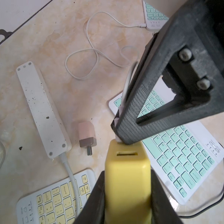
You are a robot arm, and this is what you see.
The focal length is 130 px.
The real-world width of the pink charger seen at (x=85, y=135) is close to thirty-two millimetres.
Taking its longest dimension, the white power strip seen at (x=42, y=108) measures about two hundred twenty-five millimetres.
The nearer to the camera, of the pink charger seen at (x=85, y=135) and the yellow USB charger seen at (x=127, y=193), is the yellow USB charger.
